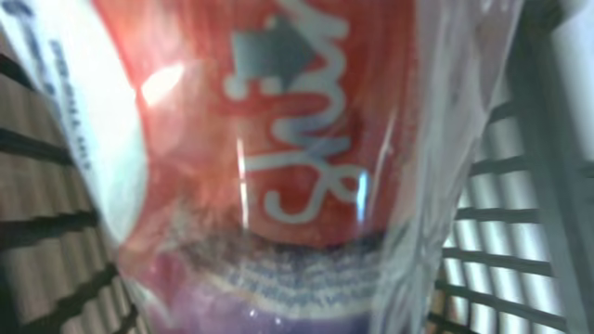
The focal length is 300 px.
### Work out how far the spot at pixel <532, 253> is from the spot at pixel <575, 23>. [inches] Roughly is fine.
Looks like 6 in.

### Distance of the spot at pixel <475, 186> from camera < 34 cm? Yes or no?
yes

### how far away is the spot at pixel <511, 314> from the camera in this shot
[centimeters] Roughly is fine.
Close to 22 cm.

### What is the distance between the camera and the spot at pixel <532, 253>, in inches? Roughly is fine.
Roughly 8 in from the viewpoint.

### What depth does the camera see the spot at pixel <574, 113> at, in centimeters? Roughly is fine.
I'd estimate 17 cm.

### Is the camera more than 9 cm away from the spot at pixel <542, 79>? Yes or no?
yes

